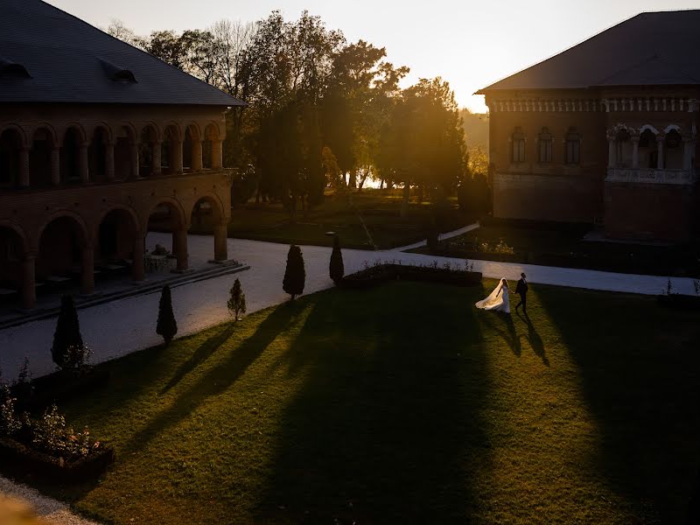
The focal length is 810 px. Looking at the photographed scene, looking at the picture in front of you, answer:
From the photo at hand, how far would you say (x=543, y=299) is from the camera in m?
32.7

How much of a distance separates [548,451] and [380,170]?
54.2 m

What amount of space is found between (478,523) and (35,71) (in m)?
24.3

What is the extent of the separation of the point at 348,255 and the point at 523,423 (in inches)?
956

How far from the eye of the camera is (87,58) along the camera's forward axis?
3394 cm

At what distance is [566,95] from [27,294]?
113 ft

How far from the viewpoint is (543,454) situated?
17910 millimetres

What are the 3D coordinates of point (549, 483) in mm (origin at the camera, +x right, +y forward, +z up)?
(4100, 16600, -4550)

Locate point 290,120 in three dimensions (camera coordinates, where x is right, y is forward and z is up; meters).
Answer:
(-3.75, 51.46, 9.04)

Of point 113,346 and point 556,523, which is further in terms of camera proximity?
point 113,346

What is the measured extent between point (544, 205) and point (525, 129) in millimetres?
5034

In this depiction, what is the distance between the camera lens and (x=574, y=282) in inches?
1425

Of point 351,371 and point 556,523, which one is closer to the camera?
point 556,523

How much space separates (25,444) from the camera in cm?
1839

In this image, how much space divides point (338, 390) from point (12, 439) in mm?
8212

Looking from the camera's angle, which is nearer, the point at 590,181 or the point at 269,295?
the point at 269,295

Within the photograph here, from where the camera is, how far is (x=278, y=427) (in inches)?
772

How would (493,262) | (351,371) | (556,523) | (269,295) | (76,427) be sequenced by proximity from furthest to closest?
(493,262)
(269,295)
(351,371)
(76,427)
(556,523)

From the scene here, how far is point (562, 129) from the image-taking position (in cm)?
5119

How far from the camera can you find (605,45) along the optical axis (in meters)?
52.4

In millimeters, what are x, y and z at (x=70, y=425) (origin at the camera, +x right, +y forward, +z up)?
(-6826, 19848, -3985)

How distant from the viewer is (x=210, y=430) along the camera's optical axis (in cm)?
1947

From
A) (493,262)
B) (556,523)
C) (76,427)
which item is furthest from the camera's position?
(493,262)
